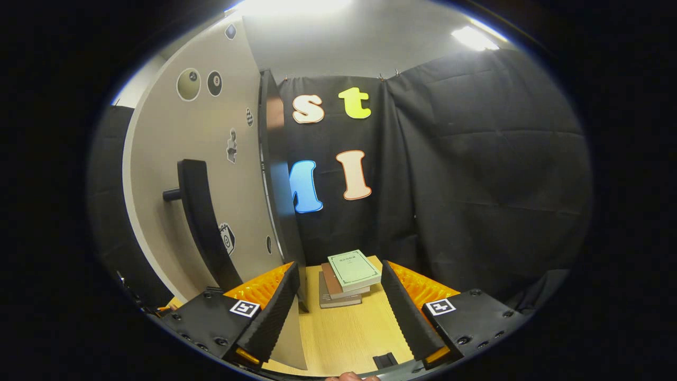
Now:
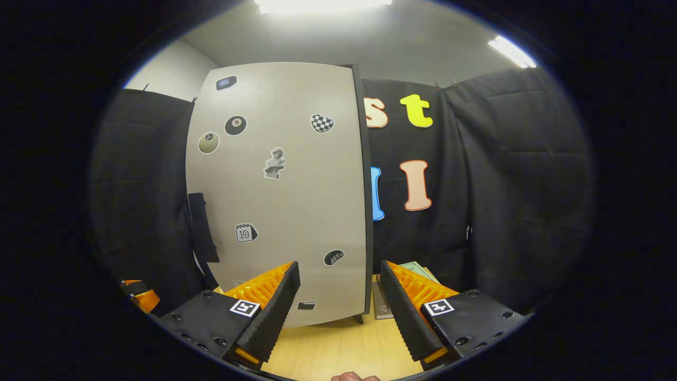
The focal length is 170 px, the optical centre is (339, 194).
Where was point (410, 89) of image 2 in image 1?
[350, 83]
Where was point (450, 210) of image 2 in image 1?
[393, 197]
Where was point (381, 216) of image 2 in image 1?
[319, 206]
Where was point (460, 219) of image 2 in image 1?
[405, 206]
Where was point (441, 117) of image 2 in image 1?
[382, 107]
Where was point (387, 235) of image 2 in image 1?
[329, 225]
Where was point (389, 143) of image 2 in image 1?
[324, 136]
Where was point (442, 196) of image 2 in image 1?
[384, 183]
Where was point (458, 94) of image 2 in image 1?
[399, 83]
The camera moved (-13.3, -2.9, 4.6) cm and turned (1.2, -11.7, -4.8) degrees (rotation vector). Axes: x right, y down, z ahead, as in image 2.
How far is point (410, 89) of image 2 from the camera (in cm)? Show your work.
In image 1: (350, 83)
Lens distortion: too large to triangulate
Estimated depth ≈ 82.9 cm
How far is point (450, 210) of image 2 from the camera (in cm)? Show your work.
In image 1: (393, 197)
Lens distortion: too large to triangulate
Estimated depth ≈ 76.2 cm
